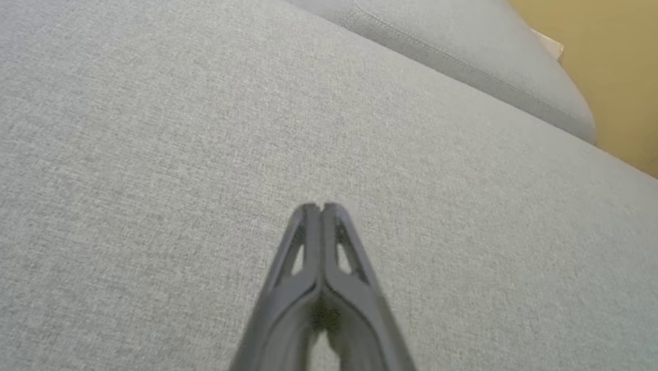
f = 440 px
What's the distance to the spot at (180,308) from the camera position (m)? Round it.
0.17 metres
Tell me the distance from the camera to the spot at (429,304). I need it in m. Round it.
0.23 metres
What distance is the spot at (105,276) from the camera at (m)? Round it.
0.17 metres
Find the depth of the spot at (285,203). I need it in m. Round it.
0.23 metres
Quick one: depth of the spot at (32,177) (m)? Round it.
0.18 metres
